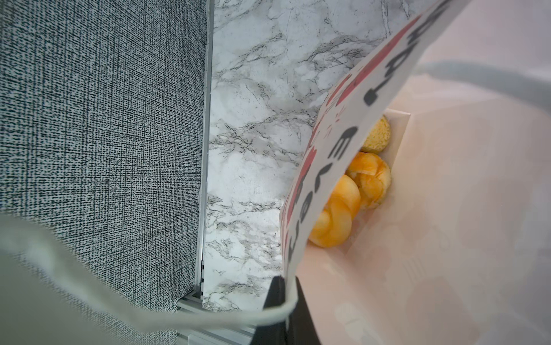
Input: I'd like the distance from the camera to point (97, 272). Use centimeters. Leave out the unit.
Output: 30
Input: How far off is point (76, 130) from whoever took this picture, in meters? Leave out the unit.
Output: 0.27
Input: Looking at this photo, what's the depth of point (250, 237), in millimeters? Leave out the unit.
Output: 379
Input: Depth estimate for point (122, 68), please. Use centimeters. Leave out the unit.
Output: 31
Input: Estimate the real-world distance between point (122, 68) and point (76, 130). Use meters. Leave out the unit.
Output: 0.12
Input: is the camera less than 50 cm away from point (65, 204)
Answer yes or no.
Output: yes
